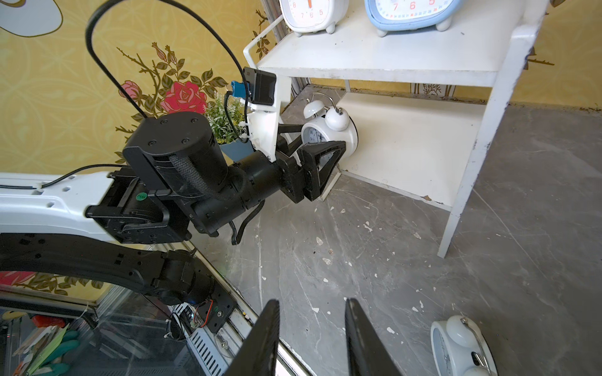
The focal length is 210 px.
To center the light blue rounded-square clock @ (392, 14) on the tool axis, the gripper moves 83 millimeters to the right and 140 millimeters up.
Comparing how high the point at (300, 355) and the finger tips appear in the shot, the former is lower.
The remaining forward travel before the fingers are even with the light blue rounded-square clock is 204 millimeters.
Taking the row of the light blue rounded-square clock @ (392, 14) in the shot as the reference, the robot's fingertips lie below it.
